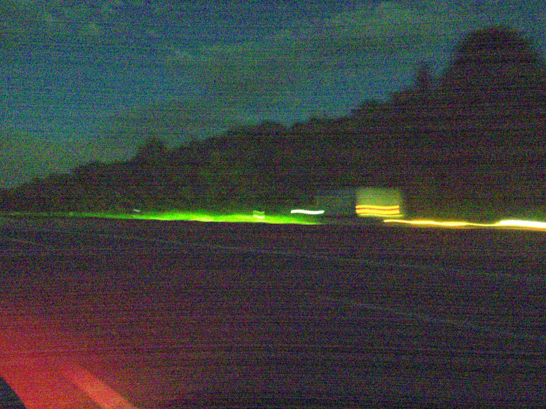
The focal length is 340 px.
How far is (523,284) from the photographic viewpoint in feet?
21.0

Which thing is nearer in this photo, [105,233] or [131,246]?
[131,246]

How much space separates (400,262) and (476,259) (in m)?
1.69

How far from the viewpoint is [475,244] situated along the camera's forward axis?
848 cm

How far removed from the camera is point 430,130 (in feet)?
99.5

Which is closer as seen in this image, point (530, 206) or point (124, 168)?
point (530, 206)

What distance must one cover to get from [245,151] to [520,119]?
88.8 feet

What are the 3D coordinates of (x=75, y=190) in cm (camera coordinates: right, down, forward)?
(-4132, -280, 6929)

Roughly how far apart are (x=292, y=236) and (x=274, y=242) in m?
0.79

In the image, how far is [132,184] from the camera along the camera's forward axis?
5893cm

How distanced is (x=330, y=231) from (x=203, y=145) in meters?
42.7

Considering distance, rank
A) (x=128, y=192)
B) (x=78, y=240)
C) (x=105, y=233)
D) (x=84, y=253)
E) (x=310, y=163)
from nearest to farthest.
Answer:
(x=84, y=253) < (x=78, y=240) < (x=105, y=233) < (x=310, y=163) < (x=128, y=192)

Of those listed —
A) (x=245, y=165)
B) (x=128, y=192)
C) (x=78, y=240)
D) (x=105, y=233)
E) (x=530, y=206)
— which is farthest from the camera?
(x=128, y=192)

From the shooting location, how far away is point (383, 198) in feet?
73.3

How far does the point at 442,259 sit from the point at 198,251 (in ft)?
24.3

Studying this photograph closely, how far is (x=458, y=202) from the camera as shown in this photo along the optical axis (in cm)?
2976

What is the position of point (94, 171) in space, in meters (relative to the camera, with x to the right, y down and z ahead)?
(-34.77, -6.19, 64.59)

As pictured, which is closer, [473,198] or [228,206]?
[473,198]

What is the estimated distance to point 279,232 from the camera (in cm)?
1223

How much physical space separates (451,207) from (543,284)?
25270mm

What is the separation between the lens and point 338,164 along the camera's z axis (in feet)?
124

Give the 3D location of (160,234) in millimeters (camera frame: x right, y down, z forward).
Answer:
(-5611, 1456, 16674)

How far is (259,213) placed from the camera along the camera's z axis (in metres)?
41.4
